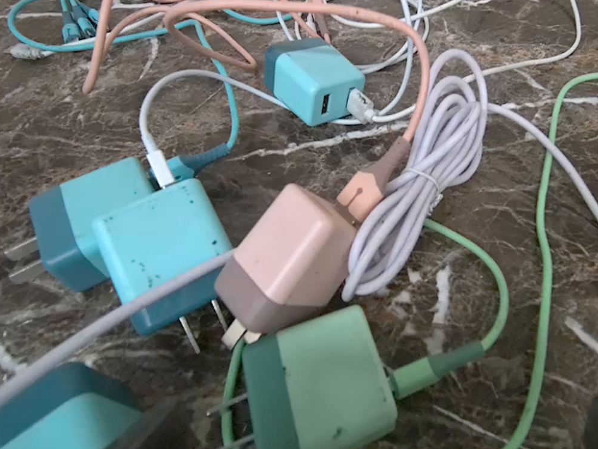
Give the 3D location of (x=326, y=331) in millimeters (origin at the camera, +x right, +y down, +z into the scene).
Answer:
(12, 36, 151)

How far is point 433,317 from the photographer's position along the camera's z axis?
0.17 meters

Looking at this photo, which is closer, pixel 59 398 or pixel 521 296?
pixel 59 398

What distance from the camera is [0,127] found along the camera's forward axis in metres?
0.28

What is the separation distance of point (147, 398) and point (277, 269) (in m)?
0.08

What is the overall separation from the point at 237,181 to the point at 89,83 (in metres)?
0.10

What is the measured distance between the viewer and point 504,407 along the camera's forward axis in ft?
0.48

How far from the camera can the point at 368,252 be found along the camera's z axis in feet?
0.49

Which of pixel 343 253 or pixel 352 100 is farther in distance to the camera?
pixel 352 100

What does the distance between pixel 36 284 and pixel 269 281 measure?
12.6 centimetres

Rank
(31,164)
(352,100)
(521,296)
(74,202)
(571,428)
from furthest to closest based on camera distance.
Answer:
(31,164), (352,100), (74,202), (521,296), (571,428)

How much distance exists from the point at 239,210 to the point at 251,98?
7.9 cm

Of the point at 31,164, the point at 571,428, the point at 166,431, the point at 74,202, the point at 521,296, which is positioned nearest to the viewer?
the point at 166,431

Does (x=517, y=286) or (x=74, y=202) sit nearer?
(x=517, y=286)

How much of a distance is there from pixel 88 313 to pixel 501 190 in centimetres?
20.0

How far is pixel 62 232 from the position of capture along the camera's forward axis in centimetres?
19.4

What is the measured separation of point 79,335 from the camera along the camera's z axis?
0.457ft

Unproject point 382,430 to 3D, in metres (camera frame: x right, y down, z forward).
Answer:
(0.028, 0.063, 0.135)

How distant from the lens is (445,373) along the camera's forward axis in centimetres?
14.2

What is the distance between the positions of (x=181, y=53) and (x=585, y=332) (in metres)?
0.29

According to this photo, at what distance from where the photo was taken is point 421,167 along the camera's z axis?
0.547ft

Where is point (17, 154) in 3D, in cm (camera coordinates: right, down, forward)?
(-15.2, -3.9, 26.3)

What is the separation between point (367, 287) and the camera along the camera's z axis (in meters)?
0.16
